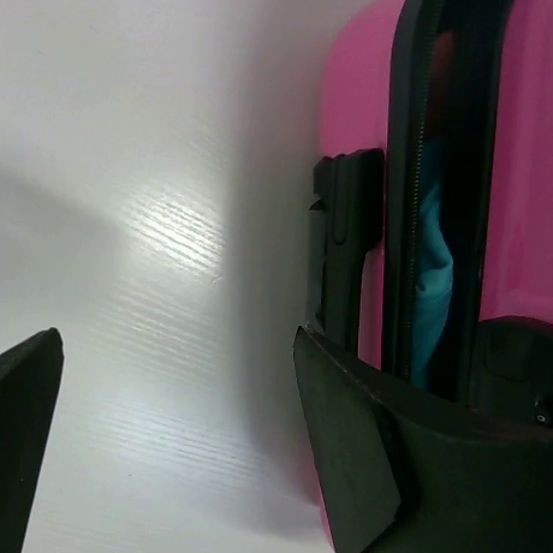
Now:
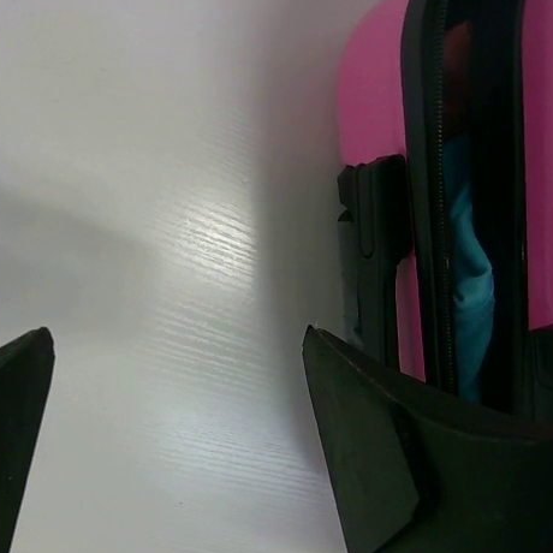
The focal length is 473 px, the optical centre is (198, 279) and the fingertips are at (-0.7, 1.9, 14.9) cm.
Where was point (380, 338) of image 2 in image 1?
[342, 324]
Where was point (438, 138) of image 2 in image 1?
[419, 135]
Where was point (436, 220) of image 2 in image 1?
[409, 212]
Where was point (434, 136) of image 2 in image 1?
[416, 132]
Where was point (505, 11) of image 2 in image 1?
[490, 25]
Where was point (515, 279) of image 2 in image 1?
[472, 274]
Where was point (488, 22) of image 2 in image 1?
[474, 32]
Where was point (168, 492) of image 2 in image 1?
[118, 463]
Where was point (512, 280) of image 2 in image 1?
[469, 275]
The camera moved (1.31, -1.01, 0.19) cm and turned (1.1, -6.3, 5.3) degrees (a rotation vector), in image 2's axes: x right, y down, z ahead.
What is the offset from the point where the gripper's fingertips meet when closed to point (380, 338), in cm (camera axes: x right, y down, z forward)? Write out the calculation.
In image 1: (342, 324)
Lens distortion: small
Corrected for the turn = (342, 324) rotated by (-1.1, 6.3, -5.3) degrees = (405, 319)
Parallax in x = 405 − 380 = 25 px
Pixels from centre = 405 − 198 = 207 px
Depth = (focal length × move right − pixels from centre × move ahead) ÷ parallax = (473 × 1.31 − 207 × 0.19) ÷ 25 = (619.63 − 39.33) ÷ 25 = 580.3 ÷ 25 = 23.2 cm
Right of the camera = (x − centre x) × depth ÷ focal length = (380 − 198) × 23.2 ÷ 473 = 8.9 cm
Down from the camera = (y − centre y) × depth ÷ focal length = (338 − 279) × 23.2 ÷ 473 = 2.9 cm
Offset = (right, down, depth) − fingertips = (8.9, 2.9, 23.2) − (-0.7, 1.9, 14.9) = (9.6, 1.0, 8.3) cm
Between the fingers? no
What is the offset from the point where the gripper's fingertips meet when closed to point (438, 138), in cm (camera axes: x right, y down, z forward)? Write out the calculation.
In image 1: (419, 135)
Lens distortion: small
Corrected for the turn = (419, 135) rotated by (-1.1, 6.3, -5.3) degrees = (469, 113)
Parallax in x = 469 − 438 = 31 px
Pixels from centre = 469 − 198 = 271 px
Depth = (focal length × move right − pixels from centre × move ahead) ÷ parallax = (473 × 1.31 − 271 × 0.19) ÷ 31 = (619.63 − 51.49) ÷ 31 = 568.14 ÷ 31 = 18.3 cm
Right of the camera = (x − centre x) × depth ÷ focal length = (438 − 198) × 18.3 ÷ 473 = 9.3 cm
Down from the camera = (y − centre y) × depth ÷ focal length = (138 − 279) × 18.3 ÷ 473 = -5.5 cm
Offset = (right, down, depth) − fingertips = (9.3, -5.5, 18.3) − (-0.7, 1.9, 14.9) = (10.0, -7.4, 3.4) cm
Between the fingers? no
